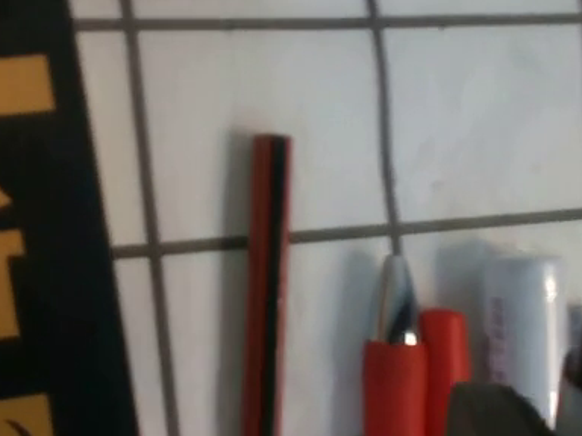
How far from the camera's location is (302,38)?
0.538 ft

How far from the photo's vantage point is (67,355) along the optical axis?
0.369 feet

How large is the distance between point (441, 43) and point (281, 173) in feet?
0.14

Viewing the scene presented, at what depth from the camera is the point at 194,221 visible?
15.5 cm

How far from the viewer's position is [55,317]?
0.11 m

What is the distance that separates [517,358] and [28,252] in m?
0.10

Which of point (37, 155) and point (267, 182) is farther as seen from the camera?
point (267, 182)

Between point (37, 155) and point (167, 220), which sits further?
point (167, 220)

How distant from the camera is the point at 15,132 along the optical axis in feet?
0.37

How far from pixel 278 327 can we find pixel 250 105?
0.04 m

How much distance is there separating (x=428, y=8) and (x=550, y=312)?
6.0 centimetres

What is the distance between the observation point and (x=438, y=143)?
174 mm

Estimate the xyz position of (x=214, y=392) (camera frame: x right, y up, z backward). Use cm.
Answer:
(-1.3, -3.0, -15.5)

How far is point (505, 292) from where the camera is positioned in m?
0.17

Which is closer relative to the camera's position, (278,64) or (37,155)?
(37,155)

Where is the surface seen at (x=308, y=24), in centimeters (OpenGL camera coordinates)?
(0.3, 3.4, -16.4)

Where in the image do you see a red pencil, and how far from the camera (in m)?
(264,370), 0.156 m

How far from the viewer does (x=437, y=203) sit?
0.569 ft
